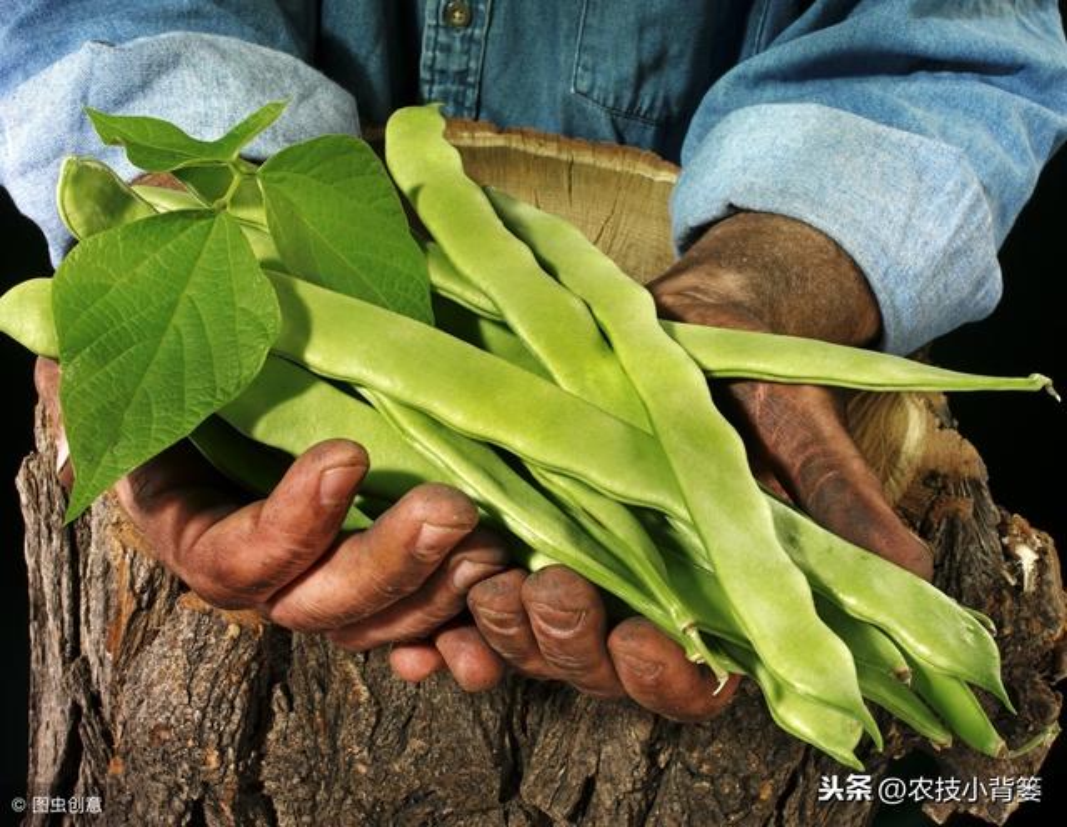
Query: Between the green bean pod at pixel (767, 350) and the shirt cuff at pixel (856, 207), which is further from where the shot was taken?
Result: The shirt cuff is further.
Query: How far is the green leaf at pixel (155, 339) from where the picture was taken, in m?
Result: About 0.455 meters from the camera.
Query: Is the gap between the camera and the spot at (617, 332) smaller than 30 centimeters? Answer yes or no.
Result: no
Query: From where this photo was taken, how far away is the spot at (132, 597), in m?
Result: It's roughly 0.568 meters from the lens.
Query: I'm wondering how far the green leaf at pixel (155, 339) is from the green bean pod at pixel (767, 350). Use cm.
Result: The distance is about 16.2 centimeters.
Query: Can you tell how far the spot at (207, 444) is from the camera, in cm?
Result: The spot at (207, 444) sits about 48.1 centimeters away.
